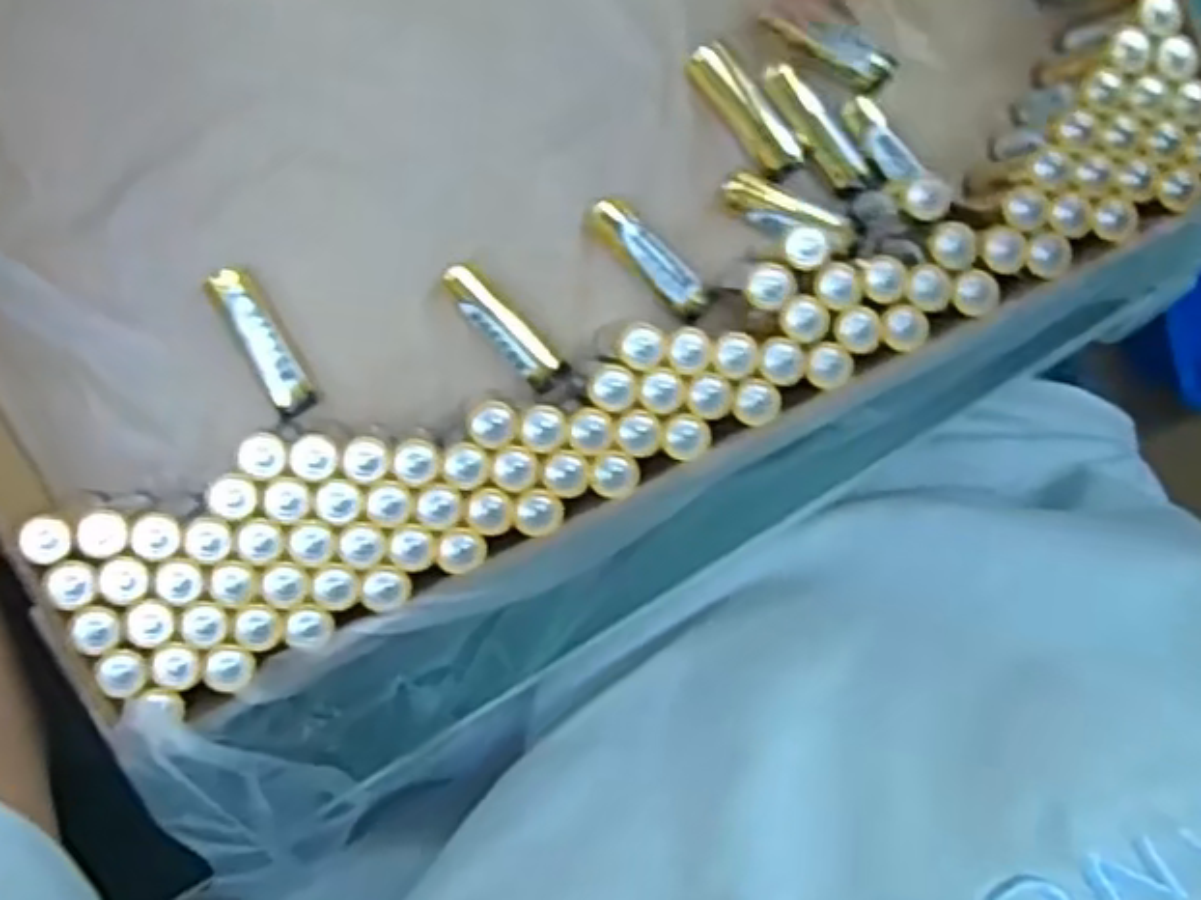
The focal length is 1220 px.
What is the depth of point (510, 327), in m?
0.376
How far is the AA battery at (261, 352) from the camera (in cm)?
37.6
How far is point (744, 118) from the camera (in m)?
0.379
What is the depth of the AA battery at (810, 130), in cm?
38.7
